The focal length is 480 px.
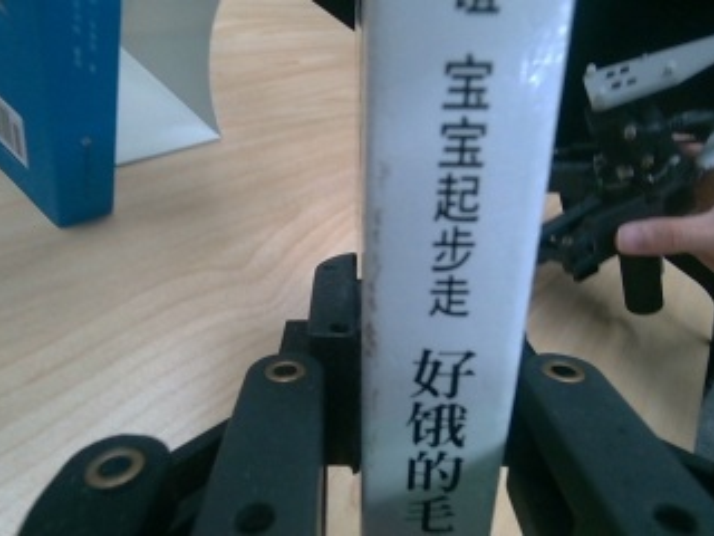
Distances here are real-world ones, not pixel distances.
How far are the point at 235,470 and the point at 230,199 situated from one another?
249 millimetres

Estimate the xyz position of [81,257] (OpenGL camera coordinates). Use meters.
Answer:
(-0.128, 0.005, -0.220)

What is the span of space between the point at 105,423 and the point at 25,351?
4.3 centimetres

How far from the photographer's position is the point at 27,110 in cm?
19.2

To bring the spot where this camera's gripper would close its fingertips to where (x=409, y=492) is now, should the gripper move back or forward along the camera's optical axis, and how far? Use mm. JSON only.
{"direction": "back", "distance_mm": 42}

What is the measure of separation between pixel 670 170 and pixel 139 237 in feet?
0.935

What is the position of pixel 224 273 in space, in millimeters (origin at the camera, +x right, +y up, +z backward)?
(-68, -3, -247)

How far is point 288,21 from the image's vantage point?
1.668 feet

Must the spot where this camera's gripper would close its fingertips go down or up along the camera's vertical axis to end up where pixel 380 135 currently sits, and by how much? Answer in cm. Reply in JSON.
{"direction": "up", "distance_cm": 2.1}

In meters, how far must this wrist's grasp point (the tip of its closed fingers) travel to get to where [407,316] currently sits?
0.052

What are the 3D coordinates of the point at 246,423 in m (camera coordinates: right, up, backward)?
(-0.014, -0.020, -0.062)

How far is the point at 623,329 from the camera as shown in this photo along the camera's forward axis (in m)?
0.357

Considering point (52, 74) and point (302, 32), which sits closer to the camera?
point (52, 74)

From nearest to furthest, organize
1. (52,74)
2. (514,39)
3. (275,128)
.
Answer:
(514,39) < (52,74) < (275,128)

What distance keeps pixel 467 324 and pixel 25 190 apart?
24.6cm

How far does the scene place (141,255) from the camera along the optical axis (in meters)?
0.234

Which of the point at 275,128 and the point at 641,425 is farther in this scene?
the point at 275,128

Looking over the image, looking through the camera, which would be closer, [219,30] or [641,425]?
[641,425]

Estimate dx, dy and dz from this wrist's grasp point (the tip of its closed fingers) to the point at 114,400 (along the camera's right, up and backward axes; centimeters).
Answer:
(-10.1, -4.5, -7.1)

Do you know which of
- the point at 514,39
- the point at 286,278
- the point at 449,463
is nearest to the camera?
the point at 514,39

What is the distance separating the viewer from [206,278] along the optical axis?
24.0cm

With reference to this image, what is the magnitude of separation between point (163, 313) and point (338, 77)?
12.82 inches

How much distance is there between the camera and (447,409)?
65 millimetres

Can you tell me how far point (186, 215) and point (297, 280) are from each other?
0.071 metres

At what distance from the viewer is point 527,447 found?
0.238ft

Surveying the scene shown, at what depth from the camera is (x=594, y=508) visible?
5.2 centimetres

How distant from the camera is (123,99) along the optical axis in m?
0.306
